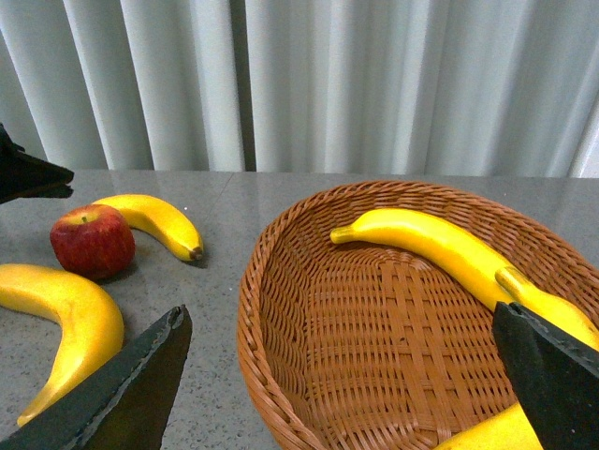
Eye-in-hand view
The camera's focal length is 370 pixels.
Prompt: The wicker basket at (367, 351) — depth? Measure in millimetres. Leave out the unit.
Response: 278

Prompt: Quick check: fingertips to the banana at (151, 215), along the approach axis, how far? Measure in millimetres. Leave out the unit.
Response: 295

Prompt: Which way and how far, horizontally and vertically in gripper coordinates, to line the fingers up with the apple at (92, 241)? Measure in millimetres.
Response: 201 left, 111 down

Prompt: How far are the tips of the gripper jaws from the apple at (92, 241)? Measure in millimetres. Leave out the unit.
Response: 314

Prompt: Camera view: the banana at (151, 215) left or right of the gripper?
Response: left

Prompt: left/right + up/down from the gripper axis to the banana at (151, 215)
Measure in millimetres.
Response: 177 left, 126 down

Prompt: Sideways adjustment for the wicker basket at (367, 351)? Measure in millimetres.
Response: 42 right

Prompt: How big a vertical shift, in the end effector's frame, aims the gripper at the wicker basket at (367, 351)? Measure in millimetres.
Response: 148 down

